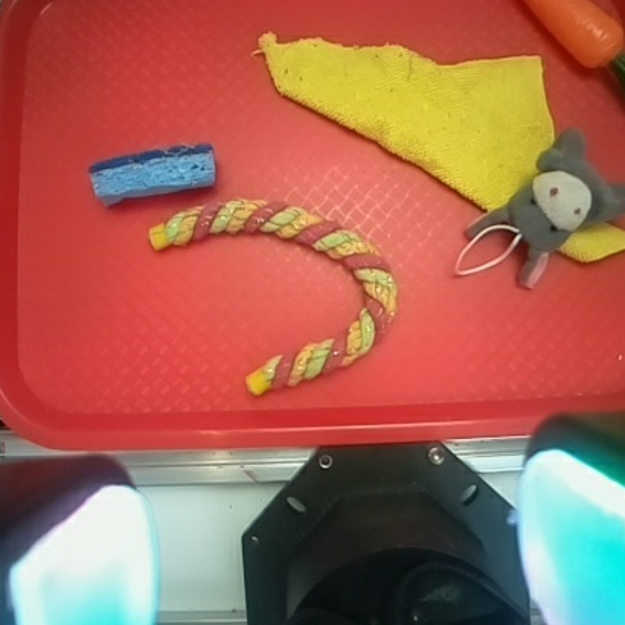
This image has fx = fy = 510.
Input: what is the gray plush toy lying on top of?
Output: It's lying partly on the yellow cloth.
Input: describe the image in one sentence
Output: A robot's gripper camera looks down at a red tray holding several items, including a twisted multicolored rope-like piece, a blue sponge, a yellow cloth, a gray plush animal and a carrot.
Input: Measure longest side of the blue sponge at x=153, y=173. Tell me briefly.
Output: Roughly 2.6 inches.
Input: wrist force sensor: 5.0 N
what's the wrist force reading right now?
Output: The wrist force sensor reads 5.0 N.
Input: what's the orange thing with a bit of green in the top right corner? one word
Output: Carrot
